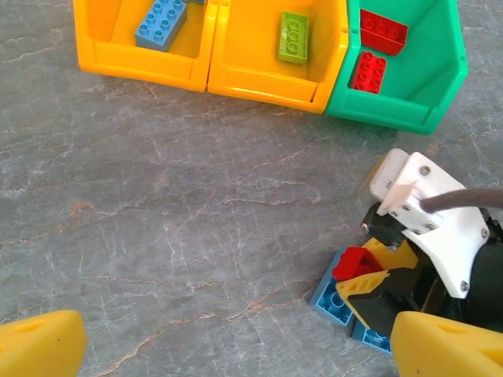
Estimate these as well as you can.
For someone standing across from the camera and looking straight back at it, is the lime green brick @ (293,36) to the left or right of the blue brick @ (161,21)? left
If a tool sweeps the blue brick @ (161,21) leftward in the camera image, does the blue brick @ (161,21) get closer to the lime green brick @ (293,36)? no
